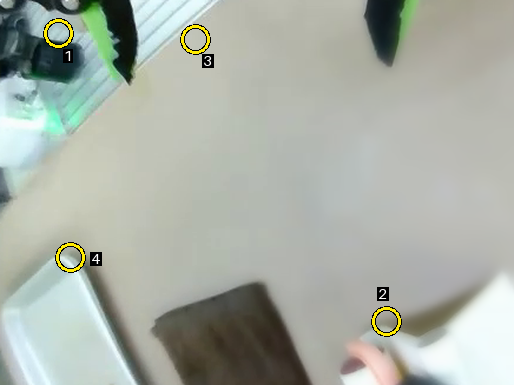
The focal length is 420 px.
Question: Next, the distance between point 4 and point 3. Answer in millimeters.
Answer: 334 millimetres

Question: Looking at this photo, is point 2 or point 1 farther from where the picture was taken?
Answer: Point 1

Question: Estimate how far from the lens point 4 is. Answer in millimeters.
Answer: 540 millimetres

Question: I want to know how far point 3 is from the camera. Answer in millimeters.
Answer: 429 millimetres

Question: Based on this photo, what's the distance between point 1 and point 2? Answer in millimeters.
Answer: 781 millimetres

